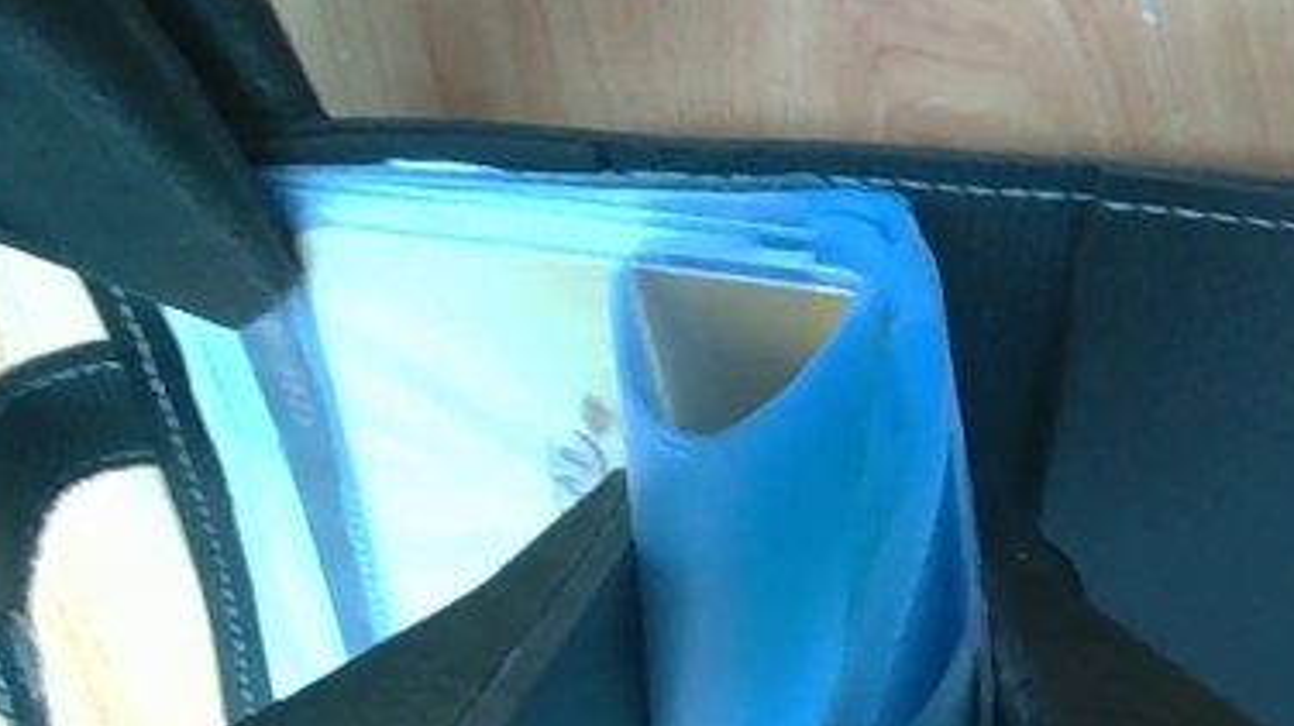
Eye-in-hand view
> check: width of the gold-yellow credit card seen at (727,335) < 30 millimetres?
Yep.
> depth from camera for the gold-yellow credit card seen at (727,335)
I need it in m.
0.130 metres.
